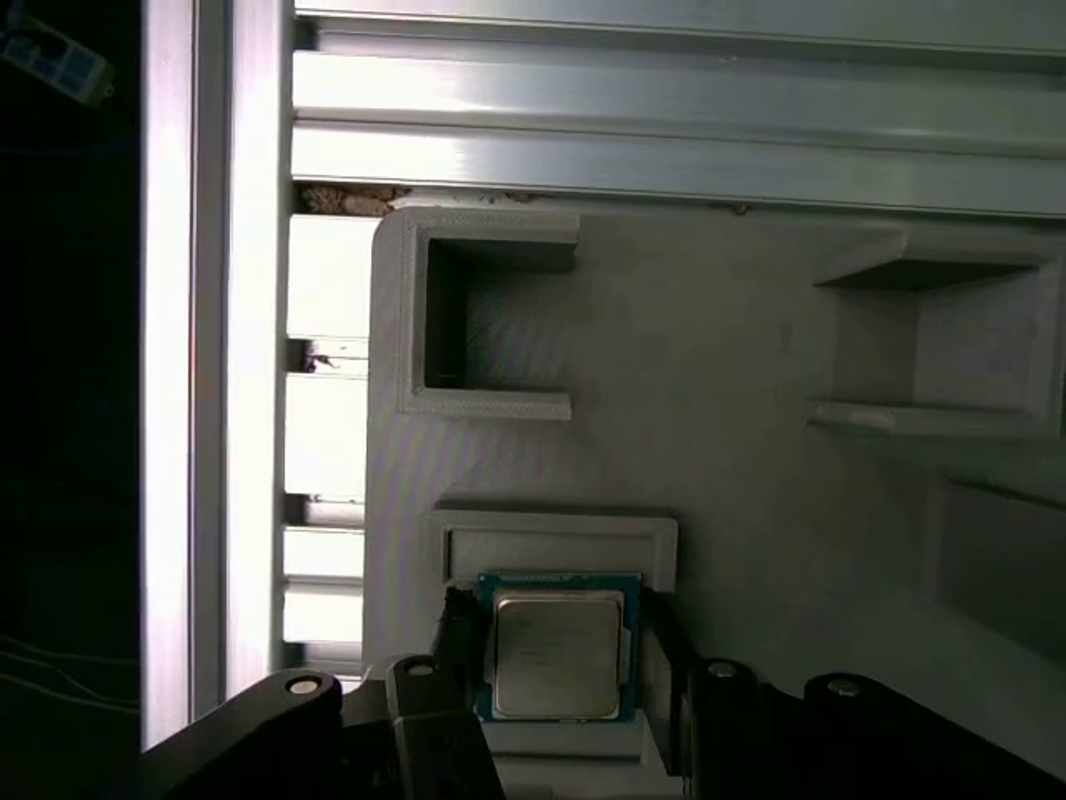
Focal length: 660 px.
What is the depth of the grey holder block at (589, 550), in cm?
15.5
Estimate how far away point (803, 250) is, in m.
0.16
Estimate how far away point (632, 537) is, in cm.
15.6
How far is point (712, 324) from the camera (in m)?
0.16
